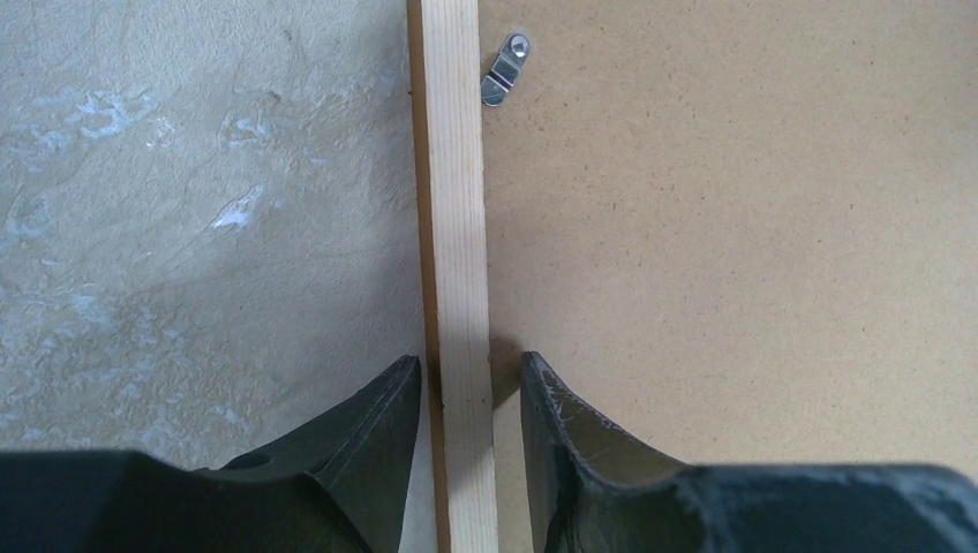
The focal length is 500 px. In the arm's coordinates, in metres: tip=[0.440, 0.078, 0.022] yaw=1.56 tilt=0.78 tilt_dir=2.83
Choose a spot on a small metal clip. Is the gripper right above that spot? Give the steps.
Small metal clip: pixel (514, 52)
Where the gripper would land: (470, 364)
Offset right in the picture ≈ 0.014 m
Offset up in the picture ≈ 0.091 m
Picture right, in the arm's axes = (cos(yaw), sin(yaw)) = (cos(1.56), sin(1.56)) = (0.011, 1.000)
Picture up, in the arm's axes = (-sin(yaw), cos(yaw)) = (-1.000, 0.011)
Move = offset right * picture right + offset up * picture up = 0.014 * (0.011, 1.000) + 0.091 * (-1.000, 0.011) = (-0.091, 0.015) m
Target = tip + move = (0.440, 0.078) + (-0.091, 0.015) = (0.349, 0.093) m
Distance to move = sqrt((-0.091)^2 + 0.015^2) = 0.092 m
Lined up (within 0.02 m)? 0.092 >= 0.02, so no
